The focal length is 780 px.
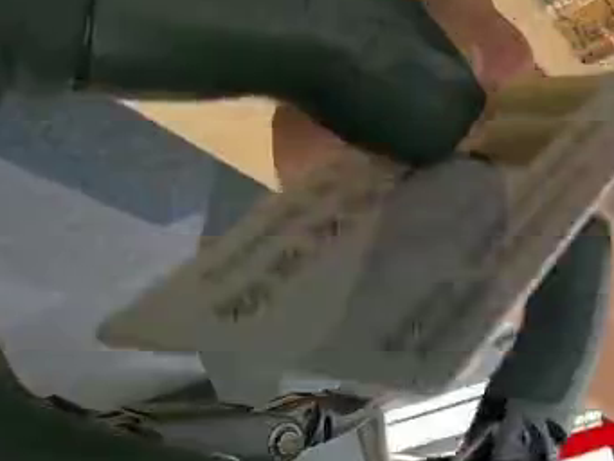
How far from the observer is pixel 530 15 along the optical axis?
508 mm

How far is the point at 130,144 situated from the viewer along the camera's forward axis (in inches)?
74.33

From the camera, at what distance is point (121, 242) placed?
229.8 cm

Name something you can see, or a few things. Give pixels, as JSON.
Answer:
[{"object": "card", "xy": [402, 267]}]

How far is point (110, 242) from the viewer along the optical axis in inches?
90.25

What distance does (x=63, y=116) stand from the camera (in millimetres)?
1778

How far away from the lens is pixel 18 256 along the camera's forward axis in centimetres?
231.7

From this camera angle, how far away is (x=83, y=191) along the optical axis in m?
2.047

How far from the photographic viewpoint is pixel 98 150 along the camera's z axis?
6.229 ft
